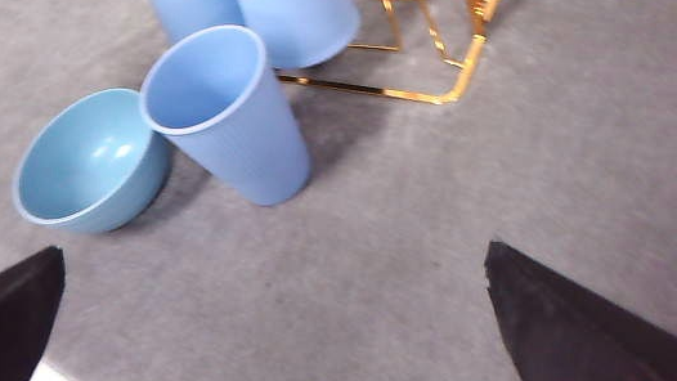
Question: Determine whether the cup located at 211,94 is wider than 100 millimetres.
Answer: no

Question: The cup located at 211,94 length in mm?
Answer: 117 millimetres

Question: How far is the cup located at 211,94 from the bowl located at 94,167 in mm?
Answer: 146 millimetres

